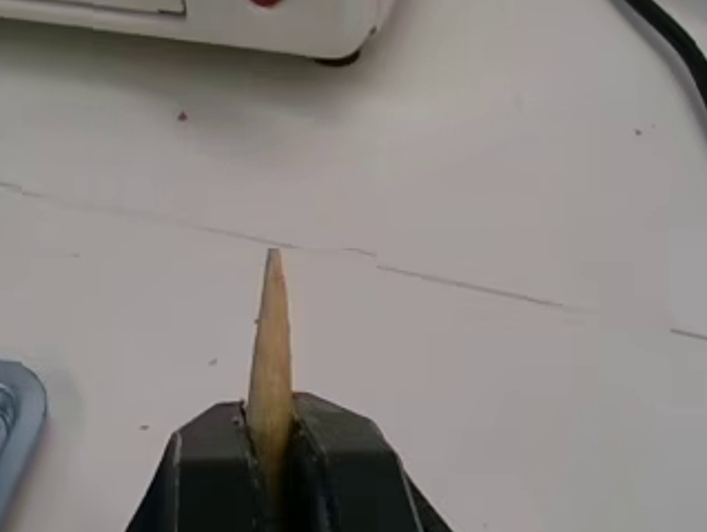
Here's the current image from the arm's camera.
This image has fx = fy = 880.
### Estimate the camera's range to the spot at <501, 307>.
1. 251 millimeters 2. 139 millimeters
1

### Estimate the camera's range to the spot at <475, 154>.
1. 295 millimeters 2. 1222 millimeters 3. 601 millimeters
1

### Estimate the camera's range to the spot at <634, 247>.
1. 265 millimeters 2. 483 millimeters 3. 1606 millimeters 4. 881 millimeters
1

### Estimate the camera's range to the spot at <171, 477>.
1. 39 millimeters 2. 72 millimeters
2

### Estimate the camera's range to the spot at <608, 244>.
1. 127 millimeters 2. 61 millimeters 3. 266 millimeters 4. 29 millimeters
3

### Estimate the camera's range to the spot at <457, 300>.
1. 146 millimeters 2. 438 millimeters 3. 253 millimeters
3

